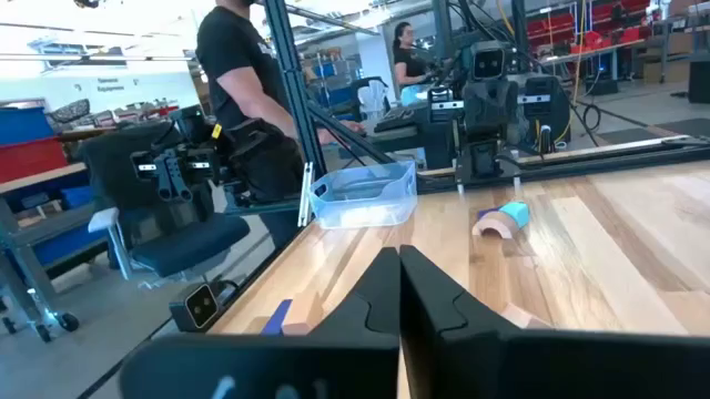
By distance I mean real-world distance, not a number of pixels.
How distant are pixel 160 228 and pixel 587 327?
5.086 ft

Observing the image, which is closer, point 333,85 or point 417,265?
point 417,265

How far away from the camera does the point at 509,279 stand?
1.296 ft

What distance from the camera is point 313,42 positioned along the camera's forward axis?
410.0 centimetres

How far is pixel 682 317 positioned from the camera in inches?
11.71

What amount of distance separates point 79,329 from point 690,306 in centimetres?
248.7

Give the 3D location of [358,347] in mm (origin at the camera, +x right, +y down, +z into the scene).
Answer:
(0, 14, 34)

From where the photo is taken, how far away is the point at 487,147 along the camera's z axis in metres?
0.678

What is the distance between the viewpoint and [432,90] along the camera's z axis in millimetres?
547

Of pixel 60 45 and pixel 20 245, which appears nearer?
pixel 20 245

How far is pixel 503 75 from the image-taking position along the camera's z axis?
52.4cm

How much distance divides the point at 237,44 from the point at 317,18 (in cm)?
350.7

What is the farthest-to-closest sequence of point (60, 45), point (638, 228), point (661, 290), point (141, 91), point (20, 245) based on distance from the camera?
point (141, 91) → point (60, 45) → point (20, 245) → point (638, 228) → point (661, 290)

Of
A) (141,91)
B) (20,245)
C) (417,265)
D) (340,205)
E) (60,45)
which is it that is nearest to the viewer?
(417,265)

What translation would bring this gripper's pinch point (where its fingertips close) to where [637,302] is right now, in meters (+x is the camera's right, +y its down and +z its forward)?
(0.245, 0.073, 0.215)

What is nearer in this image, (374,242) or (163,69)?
(374,242)

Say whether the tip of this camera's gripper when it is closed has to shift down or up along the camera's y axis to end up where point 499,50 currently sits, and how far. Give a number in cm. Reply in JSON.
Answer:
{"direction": "up", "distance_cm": 24.1}

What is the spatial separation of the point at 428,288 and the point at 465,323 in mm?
15

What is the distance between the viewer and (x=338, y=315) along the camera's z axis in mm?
65

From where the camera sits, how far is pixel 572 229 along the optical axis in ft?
1.516

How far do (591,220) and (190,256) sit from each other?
1319 millimetres

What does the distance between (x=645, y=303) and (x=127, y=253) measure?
1596 millimetres

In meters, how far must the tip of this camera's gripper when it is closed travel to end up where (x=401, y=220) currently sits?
0.499

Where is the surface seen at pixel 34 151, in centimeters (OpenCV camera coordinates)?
(-158.7, -24.7, 175.3)

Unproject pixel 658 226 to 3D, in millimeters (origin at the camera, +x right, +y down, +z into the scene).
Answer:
(361, 30, 426)

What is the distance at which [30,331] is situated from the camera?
2011 mm

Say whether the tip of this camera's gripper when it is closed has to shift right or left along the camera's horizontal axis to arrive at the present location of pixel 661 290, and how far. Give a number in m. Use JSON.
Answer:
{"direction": "right", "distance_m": 0.273}
